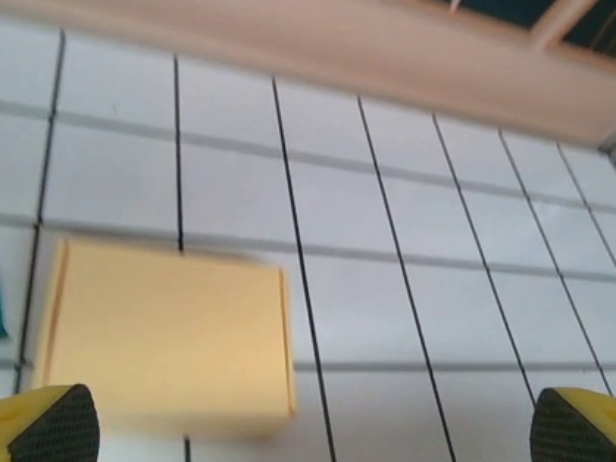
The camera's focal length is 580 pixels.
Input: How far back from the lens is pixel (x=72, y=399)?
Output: Close to 0.088 m.
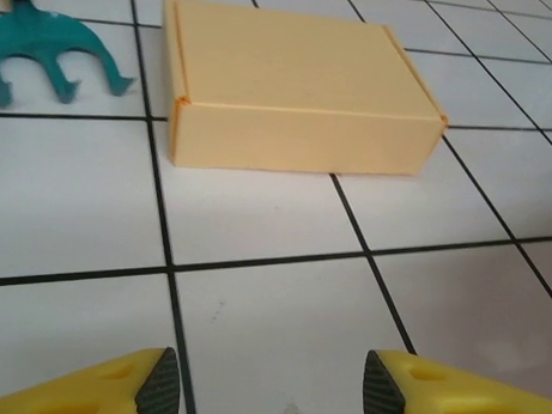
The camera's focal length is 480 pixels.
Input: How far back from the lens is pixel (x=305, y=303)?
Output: Close to 0.213 m.
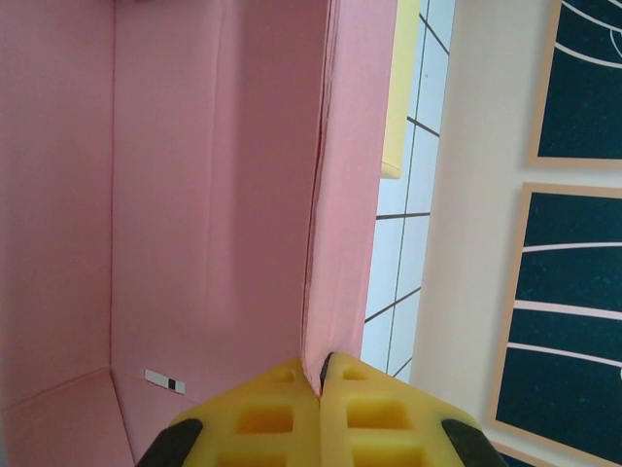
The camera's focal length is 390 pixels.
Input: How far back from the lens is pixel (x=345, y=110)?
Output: Close to 0.072 m.
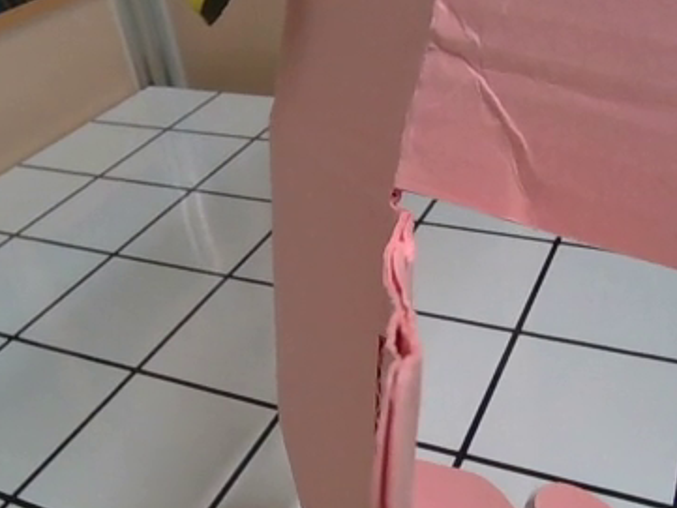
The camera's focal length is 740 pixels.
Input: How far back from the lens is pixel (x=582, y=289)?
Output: Close to 0.449 m.
